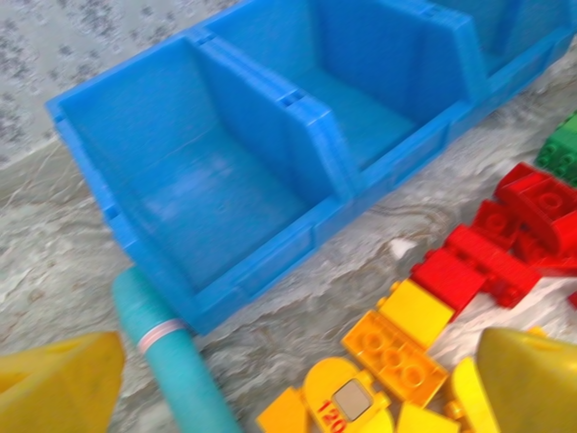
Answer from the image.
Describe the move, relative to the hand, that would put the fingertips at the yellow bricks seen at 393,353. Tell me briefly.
Travel 2.6 inches right, 4.5 inches down and 4.3 inches forward.

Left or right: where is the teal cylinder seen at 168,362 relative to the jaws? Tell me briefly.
Left, I think.

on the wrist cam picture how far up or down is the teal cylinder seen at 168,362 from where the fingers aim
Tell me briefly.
It's 4.8 inches down.

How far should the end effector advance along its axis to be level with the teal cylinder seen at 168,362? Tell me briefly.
Roughly 4.1 inches.

